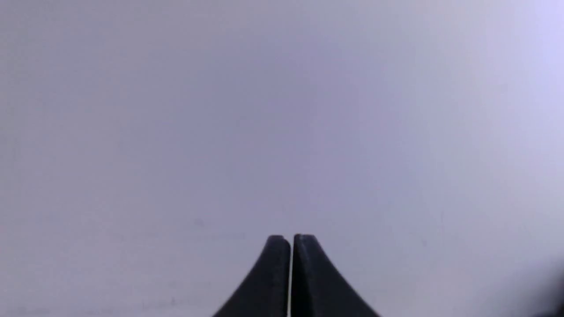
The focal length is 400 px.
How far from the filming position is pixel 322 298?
3.16 inches

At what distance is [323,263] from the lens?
3.91 inches

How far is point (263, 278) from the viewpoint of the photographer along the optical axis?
0.09 meters

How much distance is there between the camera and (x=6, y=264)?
0.31 m
